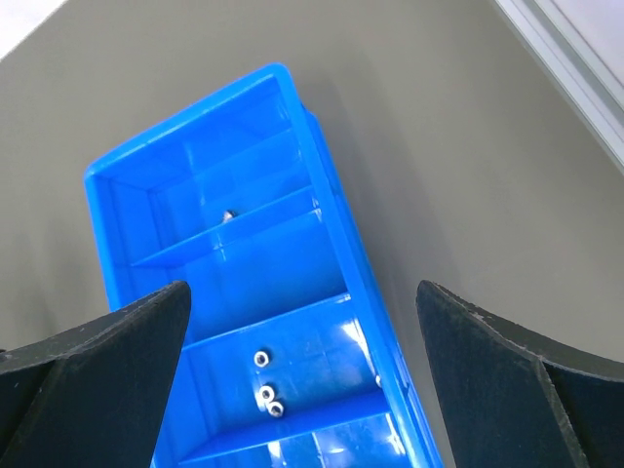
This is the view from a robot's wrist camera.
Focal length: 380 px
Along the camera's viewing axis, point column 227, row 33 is 39 cm out.
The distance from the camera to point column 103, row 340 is 9 cm.
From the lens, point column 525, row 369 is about 7 cm away.
